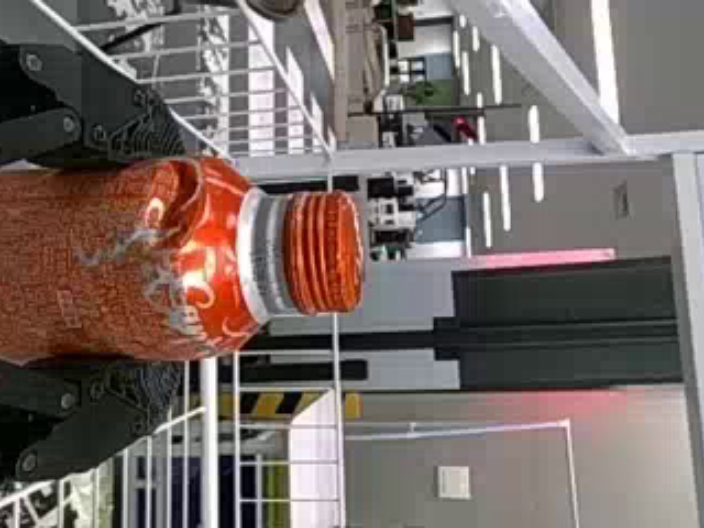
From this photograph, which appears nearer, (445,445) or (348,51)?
(445,445)

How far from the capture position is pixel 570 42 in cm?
425.9

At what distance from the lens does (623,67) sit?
3433 millimetres

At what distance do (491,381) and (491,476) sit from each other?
80.5cm

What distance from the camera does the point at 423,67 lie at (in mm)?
9484

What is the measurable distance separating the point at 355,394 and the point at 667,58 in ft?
9.411

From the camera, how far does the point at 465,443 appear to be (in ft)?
6.122

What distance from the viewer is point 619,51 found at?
3473mm

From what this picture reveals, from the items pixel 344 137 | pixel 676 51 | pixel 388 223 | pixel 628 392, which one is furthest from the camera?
pixel 388 223

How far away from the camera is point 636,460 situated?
1.791 meters

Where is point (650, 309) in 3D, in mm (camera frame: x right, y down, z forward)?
(731, 111, 1157)

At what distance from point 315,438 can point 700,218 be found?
3.212 ft

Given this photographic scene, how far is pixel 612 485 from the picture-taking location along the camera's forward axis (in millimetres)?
1792

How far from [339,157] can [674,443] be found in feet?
6.637

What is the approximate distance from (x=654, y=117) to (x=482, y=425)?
8.084ft

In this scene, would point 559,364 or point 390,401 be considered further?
point 390,401

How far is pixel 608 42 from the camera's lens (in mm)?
3575

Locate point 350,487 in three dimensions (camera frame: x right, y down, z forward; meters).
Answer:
(-0.004, 0.911, 1.939)

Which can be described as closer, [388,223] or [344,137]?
[344,137]

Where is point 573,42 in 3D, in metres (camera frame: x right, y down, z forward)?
(1.996, -1.998, 4.249)

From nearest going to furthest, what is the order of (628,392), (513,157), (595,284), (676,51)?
(513,157) → (595,284) → (628,392) → (676,51)

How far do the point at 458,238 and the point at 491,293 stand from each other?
6.868m

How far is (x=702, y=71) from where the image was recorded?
8.672 feet
